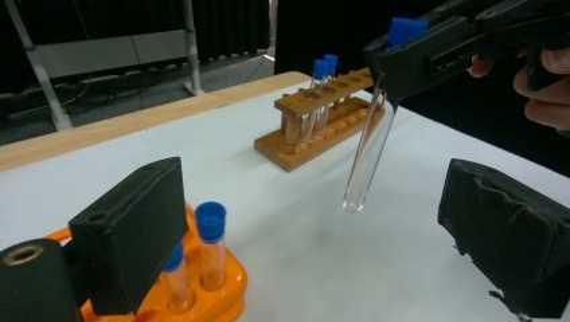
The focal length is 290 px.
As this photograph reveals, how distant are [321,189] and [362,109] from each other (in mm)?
211

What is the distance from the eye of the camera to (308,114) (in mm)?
365

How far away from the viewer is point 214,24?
2230 mm

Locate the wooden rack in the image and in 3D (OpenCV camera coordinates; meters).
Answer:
[316,124], at (0.042, -0.051, 0.393)

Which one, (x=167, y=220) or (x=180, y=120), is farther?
(x=180, y=120)

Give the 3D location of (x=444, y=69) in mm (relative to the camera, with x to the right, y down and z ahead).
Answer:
(72, -42, 131)

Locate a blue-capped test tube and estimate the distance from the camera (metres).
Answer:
[369, 153], 0.165 metres

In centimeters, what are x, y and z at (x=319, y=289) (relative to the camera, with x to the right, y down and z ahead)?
(2.9, 10.8, 24.7)

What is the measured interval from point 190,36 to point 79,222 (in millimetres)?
1840

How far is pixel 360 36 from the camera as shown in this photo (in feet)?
3.705

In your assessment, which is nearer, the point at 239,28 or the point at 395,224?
the point at 395,224

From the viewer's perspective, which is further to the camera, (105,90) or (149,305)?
(105,90)

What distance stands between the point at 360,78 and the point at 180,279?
1.170 feet

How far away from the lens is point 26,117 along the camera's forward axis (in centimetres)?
153.4

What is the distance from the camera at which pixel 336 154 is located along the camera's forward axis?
40.6cm

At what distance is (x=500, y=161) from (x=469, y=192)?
441 millimetres

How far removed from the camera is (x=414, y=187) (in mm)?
364

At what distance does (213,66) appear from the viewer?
2337 mm

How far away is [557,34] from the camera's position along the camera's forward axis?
0.379ft
